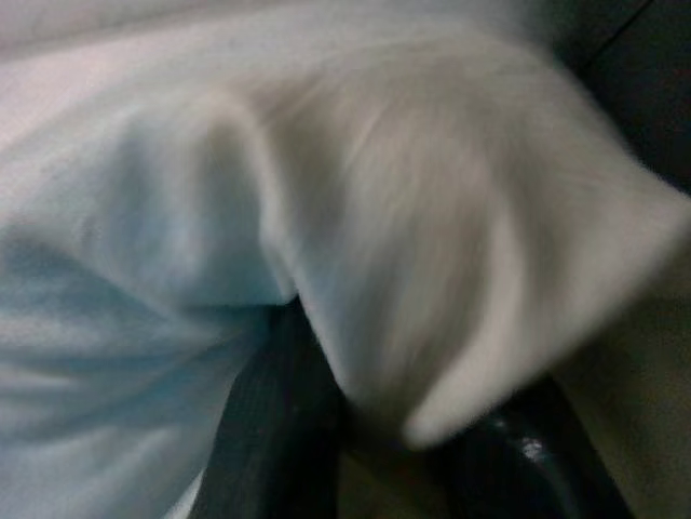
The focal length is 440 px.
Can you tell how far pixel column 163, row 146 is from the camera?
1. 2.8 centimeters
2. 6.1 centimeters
2. 6.1 centimeters
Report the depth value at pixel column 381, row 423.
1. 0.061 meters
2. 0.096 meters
1. 0.061 meters
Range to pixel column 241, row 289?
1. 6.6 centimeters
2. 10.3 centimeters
1. 6.6 centimeters
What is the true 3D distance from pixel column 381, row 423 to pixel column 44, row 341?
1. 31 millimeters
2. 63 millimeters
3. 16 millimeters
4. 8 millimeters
2. 63 millimeters
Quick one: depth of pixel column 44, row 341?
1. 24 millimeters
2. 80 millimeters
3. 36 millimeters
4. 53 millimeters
2. 80 millimeters
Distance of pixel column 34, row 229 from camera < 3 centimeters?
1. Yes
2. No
2. No
